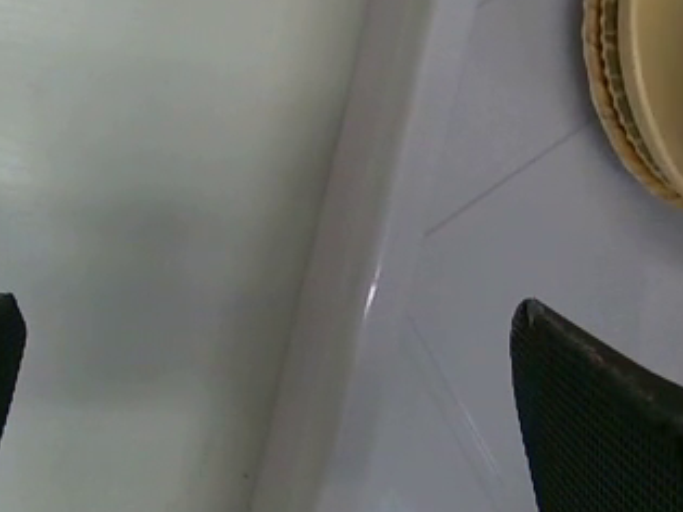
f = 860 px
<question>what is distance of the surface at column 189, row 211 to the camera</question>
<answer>Somewhere near 0.337 meters.</answer>
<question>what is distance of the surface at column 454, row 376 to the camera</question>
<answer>Somewhere near 0.399 meters.</answer>
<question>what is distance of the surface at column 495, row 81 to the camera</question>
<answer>Somewhere near 0.392 meters.</answer>
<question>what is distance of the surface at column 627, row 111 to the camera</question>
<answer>Somewhere near 0.386 meters.</answer>
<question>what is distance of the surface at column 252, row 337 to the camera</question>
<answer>Somewhere near 0.355 meters.</answer>
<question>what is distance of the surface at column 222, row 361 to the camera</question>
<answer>Somewhere near 0.349 meters.</answer>
